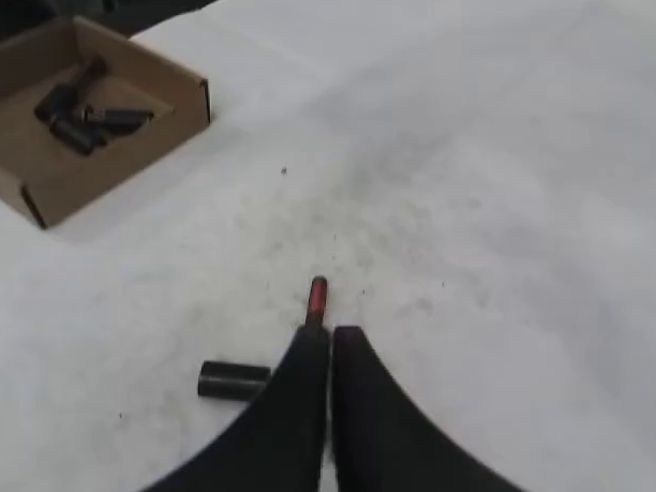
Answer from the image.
1. distance from the bolt at (315,296) to the cardboard box at (132,150) (inches)?
6.4 inches
2. Distance from camera: which is greater, the bolt at (315,296) or the cardboard box at (132,150)?
The cardboard box
3. What's the z-distance of the point at (95,73) from the camera (inches)?
17.3 inches
4. Tell me which of the point at (506,113) and the point at (120,355) is more distant from the lens.
The point at (506,113)
5. What's the distance from my viewpoint to the point at (410,404) (inches)?
3.4 inches
6. does the point at (117,150) sit further than 6 inches away from the lens
Reply YES or NO.
YES
7. Given 30 inches, is the point at (136,167) nearer the camera than that? Reply YES or NO.
YES
